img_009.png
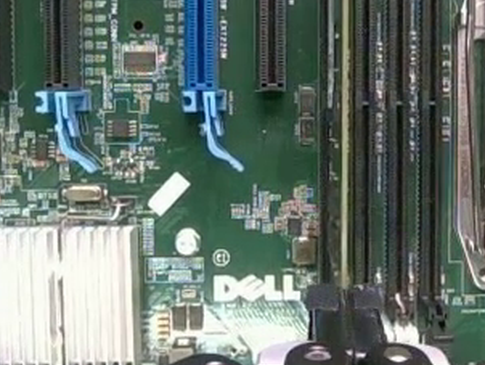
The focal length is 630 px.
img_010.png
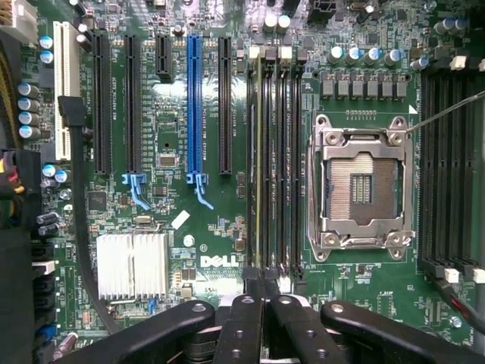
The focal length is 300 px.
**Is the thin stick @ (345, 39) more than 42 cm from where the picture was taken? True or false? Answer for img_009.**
false

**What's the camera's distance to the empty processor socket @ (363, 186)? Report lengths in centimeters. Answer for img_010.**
20.9 cm

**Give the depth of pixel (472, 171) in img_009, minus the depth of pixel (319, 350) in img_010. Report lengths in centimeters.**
10.8 cm

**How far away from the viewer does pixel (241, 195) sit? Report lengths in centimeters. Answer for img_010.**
20.7 cm

